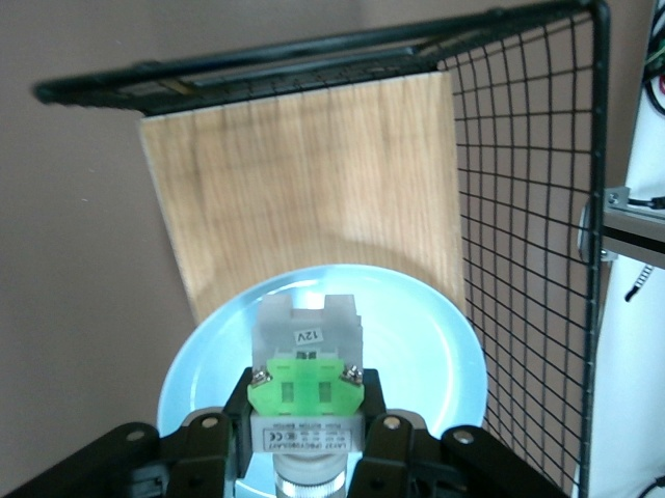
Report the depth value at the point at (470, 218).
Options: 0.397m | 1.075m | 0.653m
0.397m
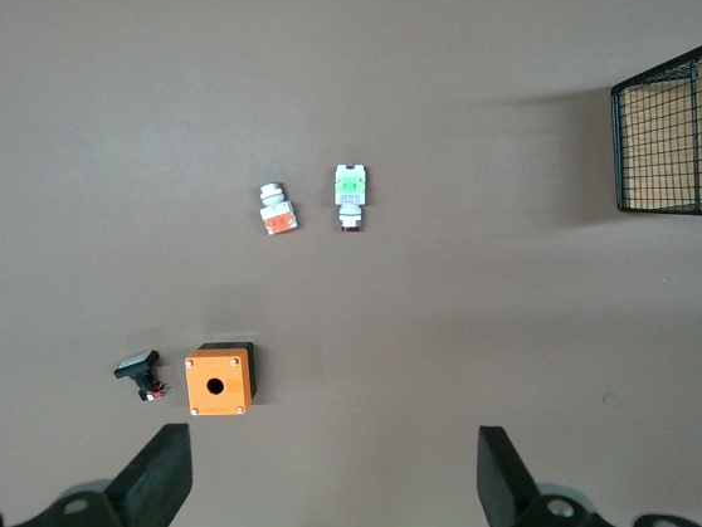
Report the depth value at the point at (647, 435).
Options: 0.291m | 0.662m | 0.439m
0.662m
